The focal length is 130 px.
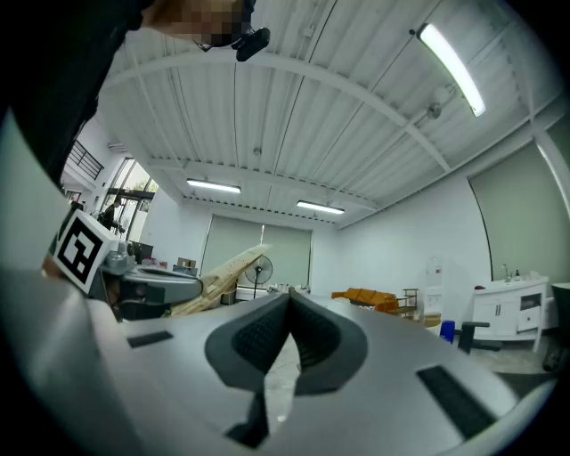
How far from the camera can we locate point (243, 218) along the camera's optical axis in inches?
178.96

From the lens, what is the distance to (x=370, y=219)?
3683mm

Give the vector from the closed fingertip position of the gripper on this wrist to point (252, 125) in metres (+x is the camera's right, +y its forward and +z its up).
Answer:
(-0.522, 1.561, 1.539)

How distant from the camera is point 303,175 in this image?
104.47 inches

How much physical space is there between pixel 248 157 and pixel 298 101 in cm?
136.4

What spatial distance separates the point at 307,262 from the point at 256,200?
2.742 meters

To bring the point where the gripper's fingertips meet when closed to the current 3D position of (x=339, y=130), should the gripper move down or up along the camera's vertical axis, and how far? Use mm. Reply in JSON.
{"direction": "up", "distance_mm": 1413}

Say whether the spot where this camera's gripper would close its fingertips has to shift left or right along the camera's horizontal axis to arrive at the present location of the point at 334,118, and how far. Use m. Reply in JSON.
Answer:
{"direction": "right", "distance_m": 0.612}

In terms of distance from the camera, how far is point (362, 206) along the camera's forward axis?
10.285 feet

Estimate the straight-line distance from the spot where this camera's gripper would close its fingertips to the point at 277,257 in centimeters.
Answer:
452.7

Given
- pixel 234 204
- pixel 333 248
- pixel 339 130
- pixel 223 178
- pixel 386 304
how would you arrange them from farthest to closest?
1. pixel 333 248
2. pixel 234 204
3. pixel 223 178
4. pixel 386 304
5. pixel 339 130

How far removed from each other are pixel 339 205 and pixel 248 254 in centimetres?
390.1

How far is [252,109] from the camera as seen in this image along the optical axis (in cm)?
142.5

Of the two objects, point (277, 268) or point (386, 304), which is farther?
point (277, 268)

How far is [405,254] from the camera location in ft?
7.972

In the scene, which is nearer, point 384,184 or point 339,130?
point 339,130

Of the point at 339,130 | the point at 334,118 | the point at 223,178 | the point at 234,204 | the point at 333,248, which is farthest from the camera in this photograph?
the point at 333,248

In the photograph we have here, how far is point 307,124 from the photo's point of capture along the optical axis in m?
1.588

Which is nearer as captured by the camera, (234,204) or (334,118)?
(334,118)

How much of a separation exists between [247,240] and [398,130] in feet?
15.184

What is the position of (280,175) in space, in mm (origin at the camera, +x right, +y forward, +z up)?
(-177, 2742, 1066)

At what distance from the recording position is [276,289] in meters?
3.996

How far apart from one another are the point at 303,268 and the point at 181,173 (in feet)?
15.467

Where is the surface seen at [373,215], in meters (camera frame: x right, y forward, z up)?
(2.522, 3.586, 0.299)

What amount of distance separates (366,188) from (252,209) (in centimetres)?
348.4

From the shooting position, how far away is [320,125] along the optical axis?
62.01 inches

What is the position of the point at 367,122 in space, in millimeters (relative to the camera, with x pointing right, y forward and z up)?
(1068, 1393, 1405)
